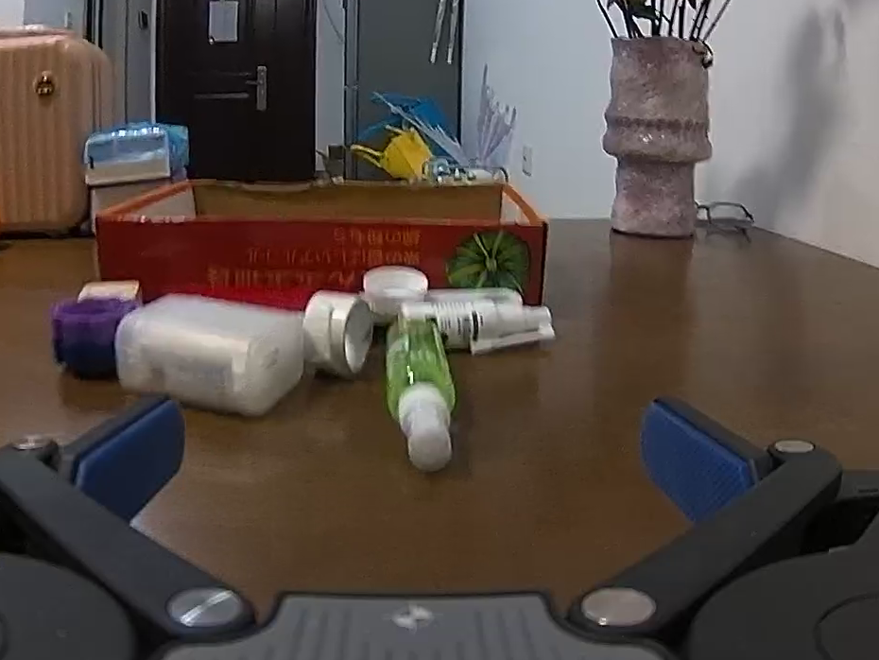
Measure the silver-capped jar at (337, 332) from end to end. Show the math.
True size ≈ 4.5 cm
Opposite edges: (332, 373), (342, 293)
Size in the image = sqrt((342 - 332)^2 + (373 - 293)^2) = 81 px
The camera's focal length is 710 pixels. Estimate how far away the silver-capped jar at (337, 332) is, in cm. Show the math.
Depth = focal length * true size / size in the image = 710 * 4.5 / 81 = 39.4 cm
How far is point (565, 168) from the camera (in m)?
1.842
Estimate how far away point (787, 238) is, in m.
0.813
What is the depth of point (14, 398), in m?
0.329
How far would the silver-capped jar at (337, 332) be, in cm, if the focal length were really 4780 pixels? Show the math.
Depth = focal length * true size / size in the image = 4780 * 4.5 / 81 = 265.6 cm
